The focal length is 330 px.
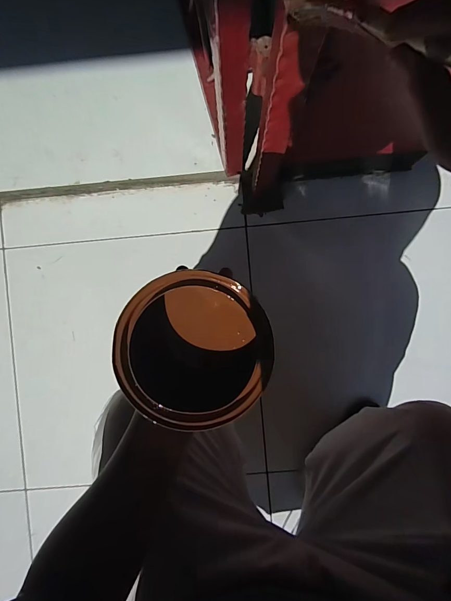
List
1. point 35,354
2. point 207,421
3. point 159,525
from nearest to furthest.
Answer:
1. point 207,421
2. point 159,525
3. point 35,354

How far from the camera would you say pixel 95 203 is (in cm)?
80.4

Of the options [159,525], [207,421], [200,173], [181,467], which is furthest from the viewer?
[200,173]

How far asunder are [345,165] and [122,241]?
566 mm

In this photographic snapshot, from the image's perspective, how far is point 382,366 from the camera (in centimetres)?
79.1

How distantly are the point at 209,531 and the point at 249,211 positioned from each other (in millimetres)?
635

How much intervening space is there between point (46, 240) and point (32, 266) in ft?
0.24

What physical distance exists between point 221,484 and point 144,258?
566 mm

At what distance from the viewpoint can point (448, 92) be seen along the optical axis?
0.20 meters

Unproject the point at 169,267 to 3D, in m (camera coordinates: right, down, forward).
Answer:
(-0.139, -0.082, 0.820)

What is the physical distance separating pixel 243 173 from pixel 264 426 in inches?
23.96

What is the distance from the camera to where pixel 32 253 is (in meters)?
0.81

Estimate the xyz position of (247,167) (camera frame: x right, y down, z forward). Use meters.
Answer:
(0.051, -0.304, 0.749)

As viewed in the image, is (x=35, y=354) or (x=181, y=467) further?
(x=35, y=354)

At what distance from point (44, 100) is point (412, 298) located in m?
0.99

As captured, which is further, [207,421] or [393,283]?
[393,283]

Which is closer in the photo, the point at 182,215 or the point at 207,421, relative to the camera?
the point at 207,421

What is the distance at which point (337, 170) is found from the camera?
76.9 centimetres

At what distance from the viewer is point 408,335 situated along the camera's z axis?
2.588ft

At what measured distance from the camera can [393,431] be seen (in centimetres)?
44.9

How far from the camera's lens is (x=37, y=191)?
0.82m

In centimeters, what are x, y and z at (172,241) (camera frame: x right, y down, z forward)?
(-13.0, -14.6, 81.1)

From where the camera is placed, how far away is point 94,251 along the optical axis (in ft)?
2.68
